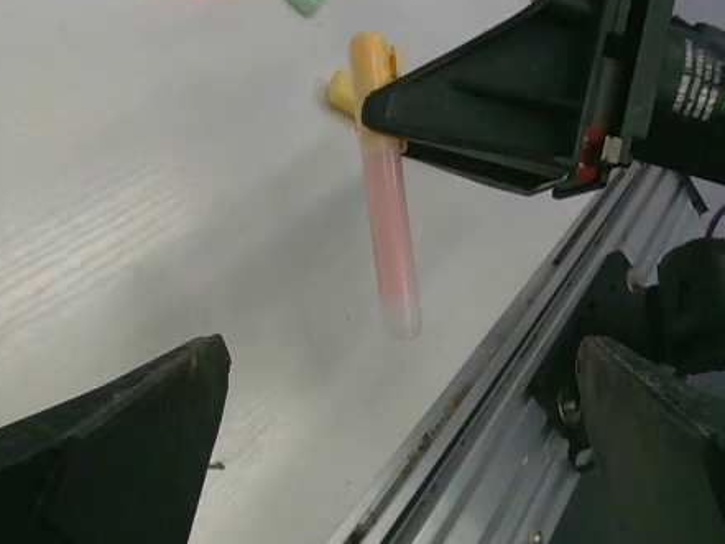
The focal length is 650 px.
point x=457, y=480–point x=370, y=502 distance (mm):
68
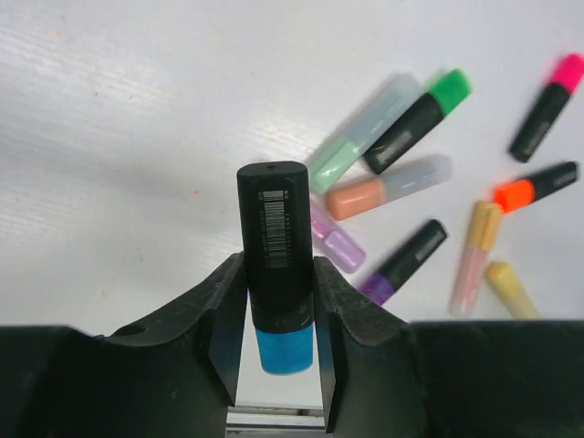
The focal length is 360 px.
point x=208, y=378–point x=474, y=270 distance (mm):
318
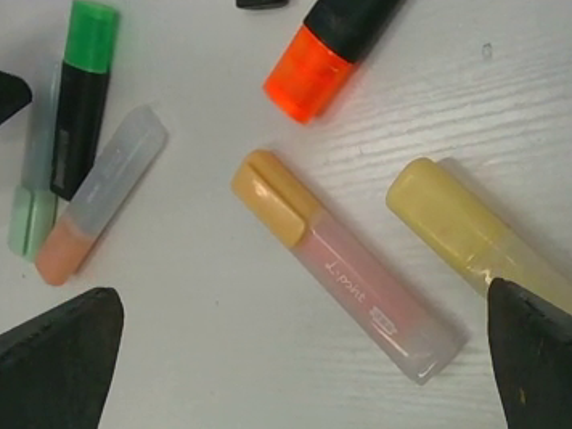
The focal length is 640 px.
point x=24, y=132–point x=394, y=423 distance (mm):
271
